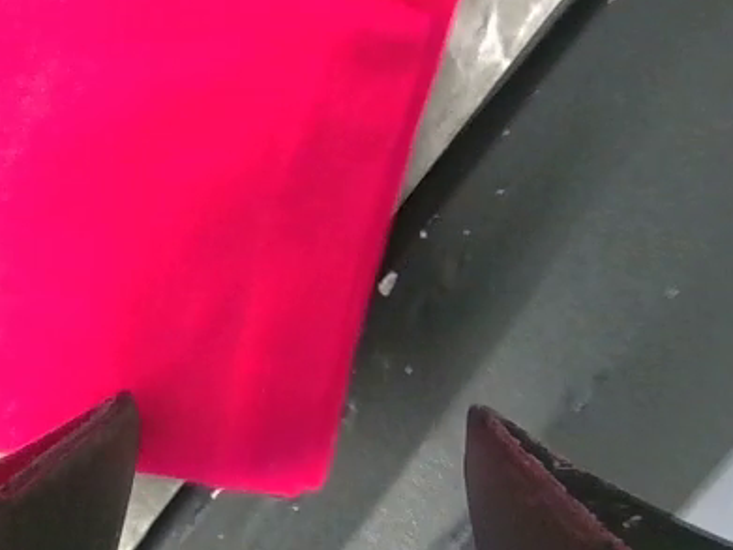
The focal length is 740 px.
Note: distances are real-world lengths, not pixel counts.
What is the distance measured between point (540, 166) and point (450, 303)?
0.036m

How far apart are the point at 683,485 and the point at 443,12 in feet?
0.470

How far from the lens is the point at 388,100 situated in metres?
0.151

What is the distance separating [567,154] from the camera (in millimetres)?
169

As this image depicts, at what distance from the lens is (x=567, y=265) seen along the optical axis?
0.176m

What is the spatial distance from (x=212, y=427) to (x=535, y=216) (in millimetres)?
86

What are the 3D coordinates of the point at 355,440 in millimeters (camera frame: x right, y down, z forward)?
(-3, 39, 173)

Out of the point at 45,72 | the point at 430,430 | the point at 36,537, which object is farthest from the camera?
the point at 430,430

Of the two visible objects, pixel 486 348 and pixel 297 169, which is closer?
pixel 297 169

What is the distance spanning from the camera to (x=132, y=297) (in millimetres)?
147

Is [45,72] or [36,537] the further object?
[45,72]

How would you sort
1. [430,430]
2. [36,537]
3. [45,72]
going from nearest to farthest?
[36,537] → [45,72] → [430,430]

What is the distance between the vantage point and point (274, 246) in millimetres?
152

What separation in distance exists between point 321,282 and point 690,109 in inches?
3.70

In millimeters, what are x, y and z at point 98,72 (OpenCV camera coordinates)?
(-50, -37, 136)

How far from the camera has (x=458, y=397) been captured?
17.8 cm

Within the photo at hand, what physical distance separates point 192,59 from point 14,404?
0.078m

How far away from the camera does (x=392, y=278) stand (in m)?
0.166

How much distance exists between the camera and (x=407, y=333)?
0.170 m

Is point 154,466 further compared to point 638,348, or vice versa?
point 638,348

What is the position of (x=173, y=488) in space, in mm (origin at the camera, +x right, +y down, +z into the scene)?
(-45, 50, 166)

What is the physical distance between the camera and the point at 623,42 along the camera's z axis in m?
0.166

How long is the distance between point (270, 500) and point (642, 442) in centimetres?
10.0
